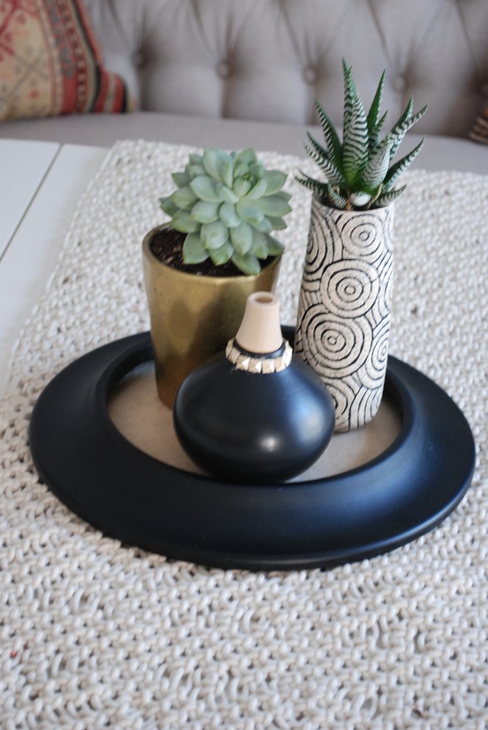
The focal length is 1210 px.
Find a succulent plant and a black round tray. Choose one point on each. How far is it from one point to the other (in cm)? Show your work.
Succulent plant: pixel (360, 152), depth ≈ 92.0 cm
Black round tray: pixel (247, 508), depth ≈ 91.5 cm
Difference in the image plane ≈ 28.3 cm
Depth difference = 92.0 − 91.5 = 0.5 cm
Distance = √(difference in the image plane² + depth difference²) = √(28.3² + 0.5²) = 28.3 cm
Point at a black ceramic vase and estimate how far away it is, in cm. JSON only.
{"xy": [254, 405], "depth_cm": 91.3}
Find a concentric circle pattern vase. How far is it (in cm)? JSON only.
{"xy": [348, 307], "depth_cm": 97.7}
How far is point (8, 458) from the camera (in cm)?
100.3
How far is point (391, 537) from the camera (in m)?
0.918
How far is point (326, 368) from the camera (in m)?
1.003
